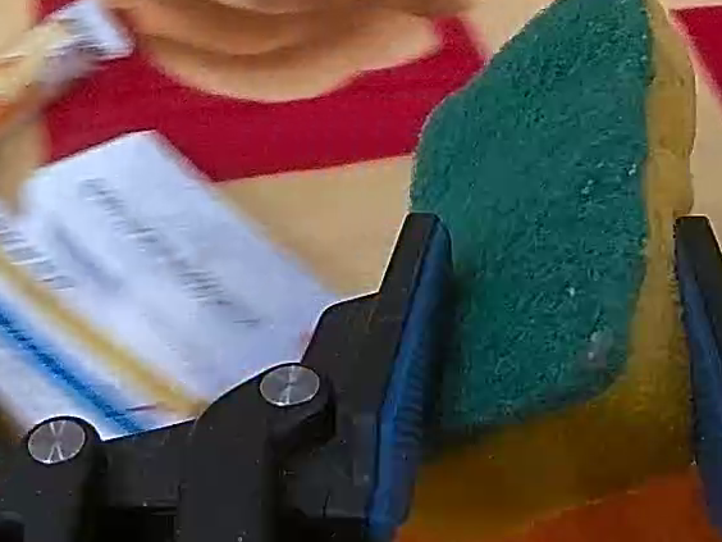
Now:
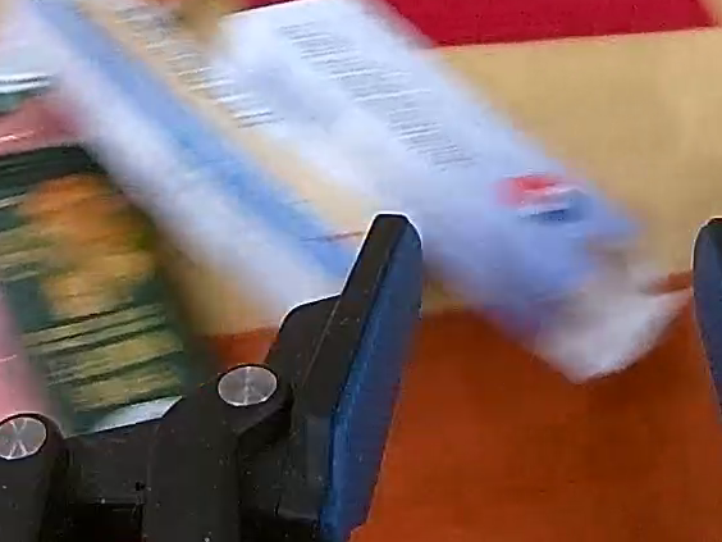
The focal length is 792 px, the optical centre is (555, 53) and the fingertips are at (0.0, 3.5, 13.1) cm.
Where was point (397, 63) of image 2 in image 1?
[192, 210]
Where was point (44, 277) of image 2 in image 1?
out of view
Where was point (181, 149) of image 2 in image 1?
out of view
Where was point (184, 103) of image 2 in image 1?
out of view
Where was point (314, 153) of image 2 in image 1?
[114, 318]
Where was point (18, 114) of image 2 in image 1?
out of view
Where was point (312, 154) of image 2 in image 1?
[113, 320]
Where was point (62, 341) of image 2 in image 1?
out of view
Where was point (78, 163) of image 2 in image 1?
out of view
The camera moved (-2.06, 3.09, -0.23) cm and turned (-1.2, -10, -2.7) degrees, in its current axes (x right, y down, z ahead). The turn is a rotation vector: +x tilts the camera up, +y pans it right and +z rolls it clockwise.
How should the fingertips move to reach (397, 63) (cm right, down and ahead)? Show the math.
Match in image 1: (192, 210)
Lens distortion: too large to triangulate
Estimated depth ≈ 19.6 cm
Right of the camera = (x − centre x) × depth / focal length = (397 − 555) × 19.6 / 792 = -3.9 cm
Down from the camera = (y − centre y) × depth / focal length = (63 − 53) × 19.6 / 792 = 0.2 cm
Offset = (right, down, depth) − fingertips = (-3.9, 0.2, 19.6) − (0.0, 3.5, 13.1) = (-3.9, -3.3, 6.5) cm
Between the fingers? no
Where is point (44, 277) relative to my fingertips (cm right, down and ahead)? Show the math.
Match in image 1: out of view, so can't triangulate
Estimated depth ≈ 14.8 cm
Right of the camera ≈ -11.7 cm
Down from the camera ≈ 5.1 cm
Offset = (right, down, depth) − fingertips = (-11.7, 5.1, 14.8) − (0.0, 3.5, 13.1) = (-11.7, 1.6, 1.7) cm
Between the fingers? no
